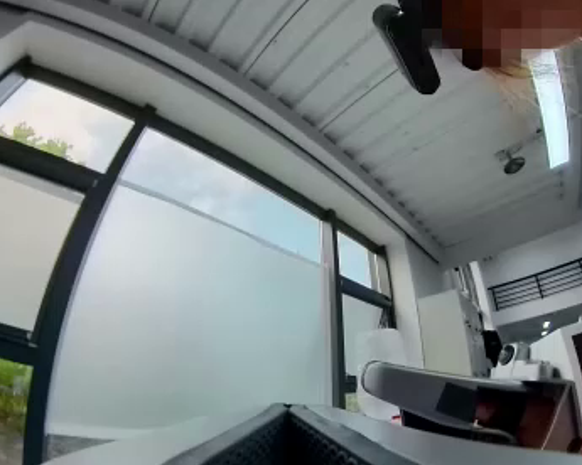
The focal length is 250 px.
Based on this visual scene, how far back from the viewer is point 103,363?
33.59 inches

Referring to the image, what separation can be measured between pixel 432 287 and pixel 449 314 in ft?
2.991

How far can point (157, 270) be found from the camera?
1.212 m

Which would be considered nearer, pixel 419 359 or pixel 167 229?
pixel 167 229

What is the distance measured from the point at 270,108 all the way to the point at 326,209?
105.2cm

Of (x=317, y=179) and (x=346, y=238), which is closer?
(x=317, y=179)

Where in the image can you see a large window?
(80, 304)

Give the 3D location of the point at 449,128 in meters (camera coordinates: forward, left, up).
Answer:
(1.945, -1.309, 0.907)

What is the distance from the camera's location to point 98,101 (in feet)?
4.377

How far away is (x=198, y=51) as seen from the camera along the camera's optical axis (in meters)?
1.470

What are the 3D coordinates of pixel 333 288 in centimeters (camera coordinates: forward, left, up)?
(197.3, -33.7, -44.3)

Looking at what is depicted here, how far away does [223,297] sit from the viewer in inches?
54.97

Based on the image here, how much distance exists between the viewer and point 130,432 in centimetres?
77.7

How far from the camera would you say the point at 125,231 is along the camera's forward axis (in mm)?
1185

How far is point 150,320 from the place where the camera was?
1078 millimetres

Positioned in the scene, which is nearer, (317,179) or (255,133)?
(255,133)

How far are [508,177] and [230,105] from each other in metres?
2.748

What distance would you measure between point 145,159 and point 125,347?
43.07 inches
